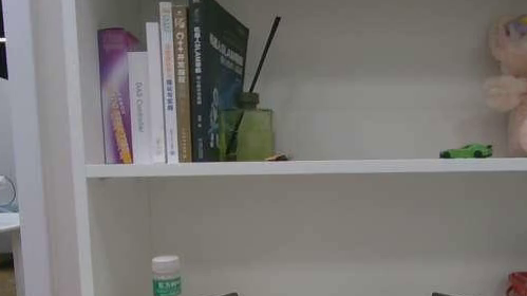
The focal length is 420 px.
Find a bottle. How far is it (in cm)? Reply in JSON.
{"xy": [166, 267], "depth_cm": 61.1}
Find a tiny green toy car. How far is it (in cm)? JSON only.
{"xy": [473, 149], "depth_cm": 64.9}
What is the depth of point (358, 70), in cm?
80.8
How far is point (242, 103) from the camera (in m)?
0.688
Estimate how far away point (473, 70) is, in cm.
81.3
